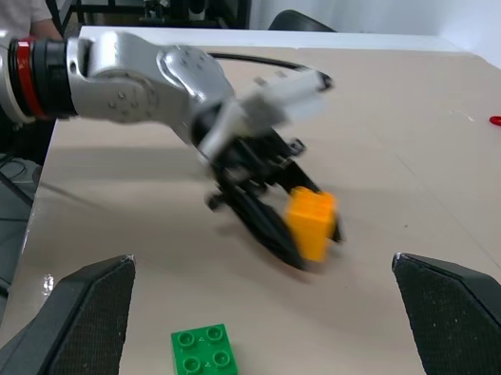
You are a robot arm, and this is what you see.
depth reading for the green cube at column 202, row 356: 197 mm.
the yellow-orange cube at column 311, row 211 real width: 35 mm.
